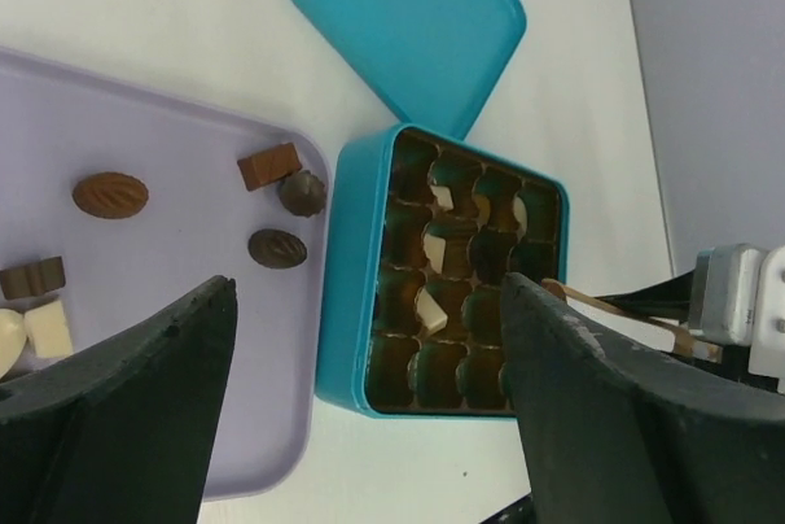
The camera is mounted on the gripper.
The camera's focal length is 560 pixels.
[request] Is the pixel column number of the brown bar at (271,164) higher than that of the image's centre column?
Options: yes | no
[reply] no
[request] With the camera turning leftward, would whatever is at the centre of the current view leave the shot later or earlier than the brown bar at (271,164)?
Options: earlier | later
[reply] earlier
